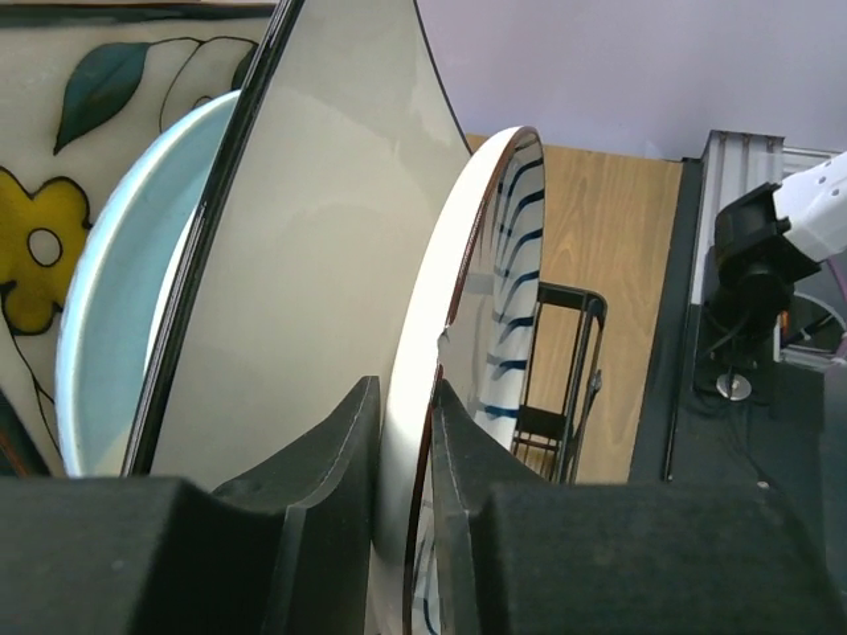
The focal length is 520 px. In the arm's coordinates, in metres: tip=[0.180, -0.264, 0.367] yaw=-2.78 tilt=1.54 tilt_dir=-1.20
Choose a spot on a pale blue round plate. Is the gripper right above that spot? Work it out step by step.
Pale blue round plate: pixel (115, 287)
Spot straight below the gripper: (472, 607)
Gap right in the picture ~ -0.075 m
Gap up in the picture ~ 0.018 m
Picture right, in the arm's axes = (cos(yaw), sin(yaw)) = (cos(-2.78), sin(-2.78)) = (-0.935, -0.354)
Picture up, in the arm's axes = (-sin(yaw), cos(yaw)) = (0.354, -0.935)
Move = gap right * picture right + gap up * picture up = -0.075 * (-0.935, -0.354) + 0.018 * (0.354, -0.935) = (0.076, 0.010) m
New position = tip + move = (0.180, -0.264) + (0.076, 0.010) = (0.256, -0.254) m
Length of the move = sqrt(0.076**2 + 0.010**2) = 0.077 m
Lined up (within 0.02 m)? 0.077 >= 0.02, so no
